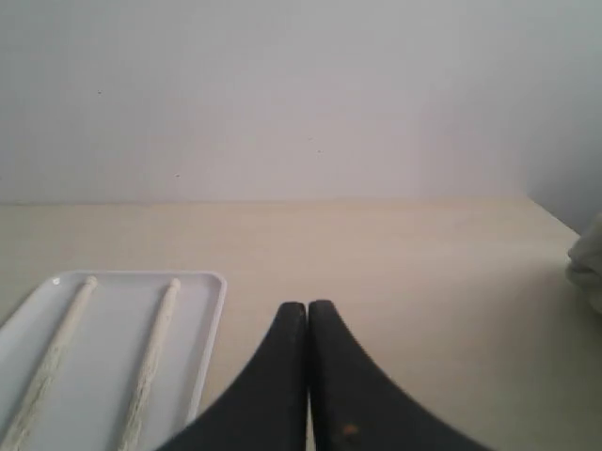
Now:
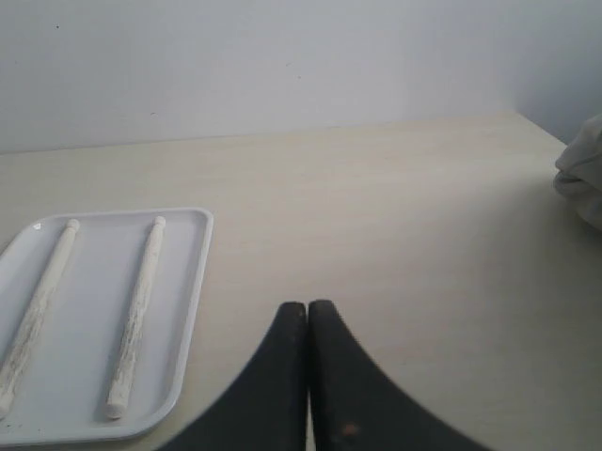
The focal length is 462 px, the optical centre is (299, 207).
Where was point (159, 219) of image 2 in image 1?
[174, 281]
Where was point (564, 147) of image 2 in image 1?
[577, 237]
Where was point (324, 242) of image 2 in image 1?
hidden
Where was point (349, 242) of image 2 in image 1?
[360, 318]
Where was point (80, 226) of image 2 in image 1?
[97, 284]
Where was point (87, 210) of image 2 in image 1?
[105, 268]
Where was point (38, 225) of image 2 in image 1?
[57, 280]
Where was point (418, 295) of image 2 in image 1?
[429, 379]
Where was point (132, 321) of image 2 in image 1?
[140, 387]
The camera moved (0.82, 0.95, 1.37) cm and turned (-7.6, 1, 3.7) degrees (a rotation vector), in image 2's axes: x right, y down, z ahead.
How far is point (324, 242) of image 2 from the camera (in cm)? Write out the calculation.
Match in image 1: hidden, so can't triangulate
Depth: about 45.1 cm
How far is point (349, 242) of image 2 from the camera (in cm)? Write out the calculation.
Match in image 1: (360, 318)
Lens distortion: small
Corrected for the turn = (360, 318) rotated by (7.6, -1, -3.7) degrees = (355, 251)
Parallax in y = 251 - 242 = 9 px, too small to triangulate
Depth: about 44.9 cm
